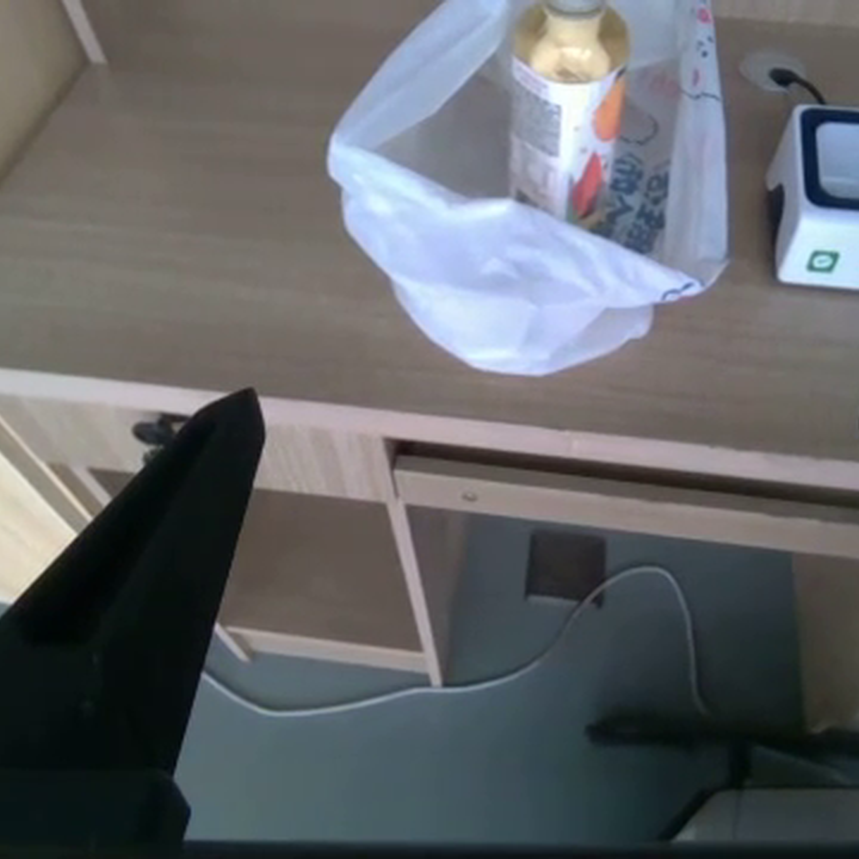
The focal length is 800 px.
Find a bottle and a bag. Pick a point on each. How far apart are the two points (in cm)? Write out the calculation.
Bottle: at (569, 34), depth ~ 43.9 cm
Bag: at (530, 294), depth ~ 42.0 cm
Gap in the image plane ~ 15.1 cm
Depth gap = 43.9 - 42.0 = 1.9 cm
Distance = sqrt(gap in the image plane**2 + depth gap**2) = sqrt(15.1**2 + 1.9**2) = 15.2 cm
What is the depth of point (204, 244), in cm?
55.1
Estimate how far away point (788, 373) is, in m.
0.491
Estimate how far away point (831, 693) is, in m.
0.981
